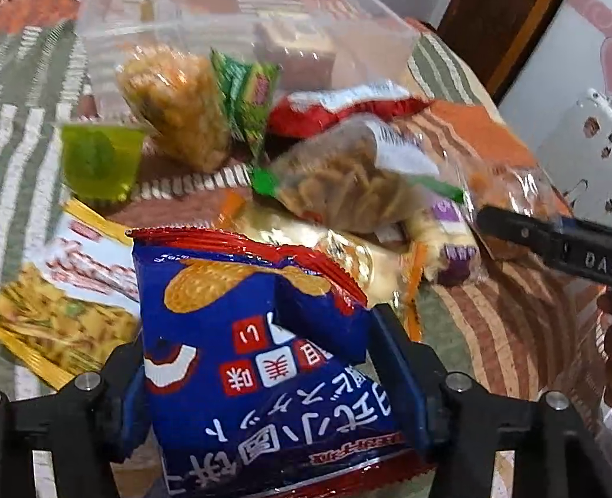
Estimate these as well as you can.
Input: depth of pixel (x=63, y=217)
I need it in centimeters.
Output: Maybe 14.6 cm.
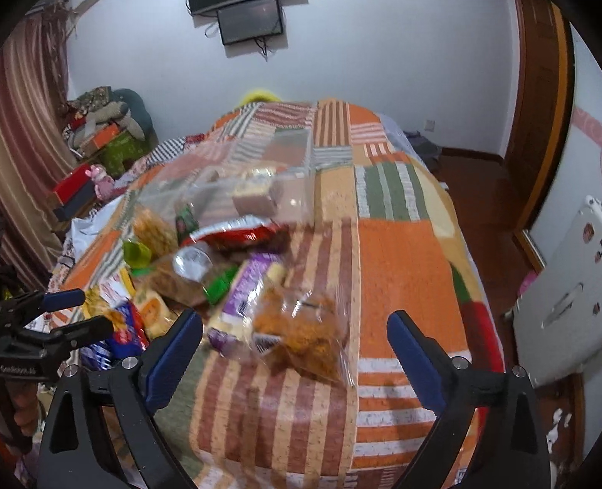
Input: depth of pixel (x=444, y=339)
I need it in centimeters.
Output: Maybe 16.3 cm.
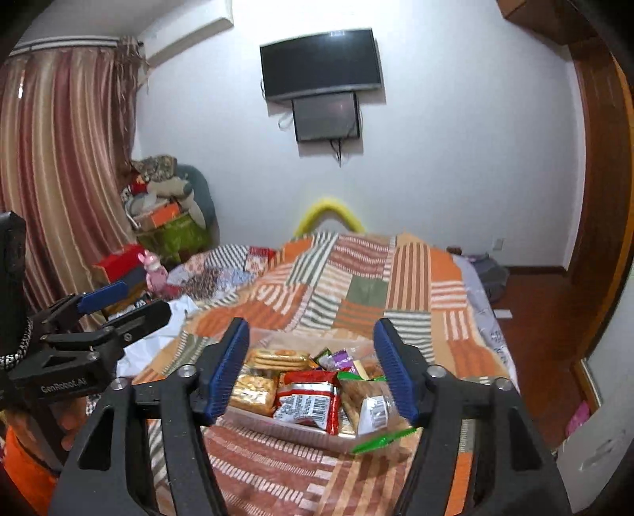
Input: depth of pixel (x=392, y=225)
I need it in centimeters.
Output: Maybe 156.8 cm.
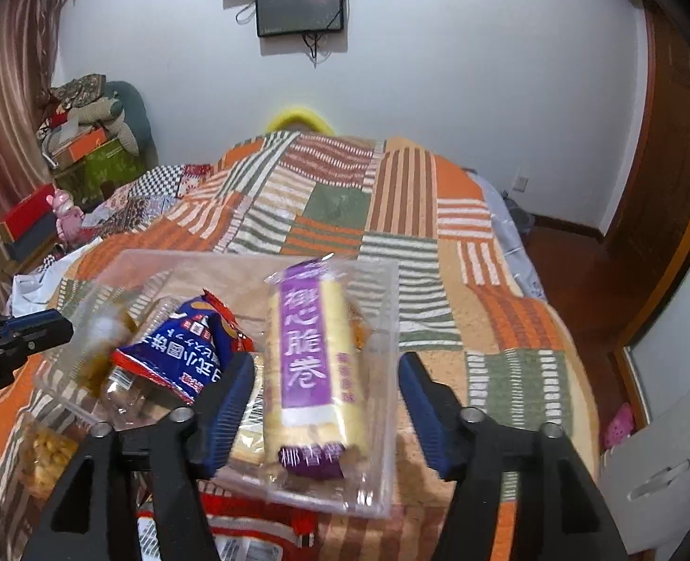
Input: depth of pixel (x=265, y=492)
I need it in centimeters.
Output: Maybe 9.5 cm.
